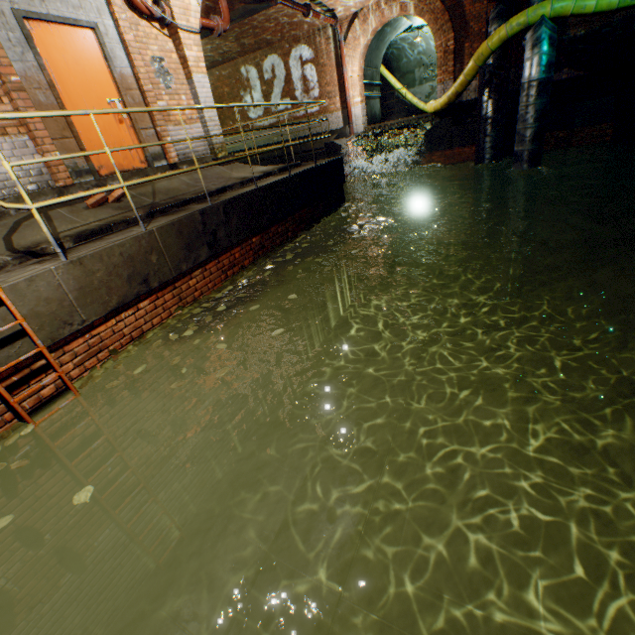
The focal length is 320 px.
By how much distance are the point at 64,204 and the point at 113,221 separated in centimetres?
116

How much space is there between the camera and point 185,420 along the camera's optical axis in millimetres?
4863

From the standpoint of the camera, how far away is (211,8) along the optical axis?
976cm

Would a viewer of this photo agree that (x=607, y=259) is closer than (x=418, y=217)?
Yes

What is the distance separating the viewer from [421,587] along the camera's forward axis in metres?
4.61

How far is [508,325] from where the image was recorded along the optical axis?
9617 mm

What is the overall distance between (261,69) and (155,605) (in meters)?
19.1

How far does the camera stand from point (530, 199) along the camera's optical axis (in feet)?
29.5

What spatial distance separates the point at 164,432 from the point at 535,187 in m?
10.7

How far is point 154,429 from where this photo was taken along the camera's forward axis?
441 centimetres

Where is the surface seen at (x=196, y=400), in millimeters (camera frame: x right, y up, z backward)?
(-1913, -1315, -5039)

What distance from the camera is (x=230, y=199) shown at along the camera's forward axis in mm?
5254

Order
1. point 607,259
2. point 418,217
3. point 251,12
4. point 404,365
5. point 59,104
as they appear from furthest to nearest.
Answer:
point 418,217
point 607,259
point 251,12
point 404,365
point 59,104

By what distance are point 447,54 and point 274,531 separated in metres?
16.0

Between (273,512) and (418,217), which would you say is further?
(418,217)

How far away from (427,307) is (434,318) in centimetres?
63

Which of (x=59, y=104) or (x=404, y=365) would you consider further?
(x=404, y=365)

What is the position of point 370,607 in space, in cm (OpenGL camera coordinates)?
(75, -410, -448)

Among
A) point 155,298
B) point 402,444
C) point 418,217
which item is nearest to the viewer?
point 155,298

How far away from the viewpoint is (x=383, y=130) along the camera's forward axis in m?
14.5

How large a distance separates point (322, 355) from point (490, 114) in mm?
9044

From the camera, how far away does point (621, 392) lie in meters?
6.74

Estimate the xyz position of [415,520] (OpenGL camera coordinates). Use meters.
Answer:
(1.67, -3.47, -5.43)
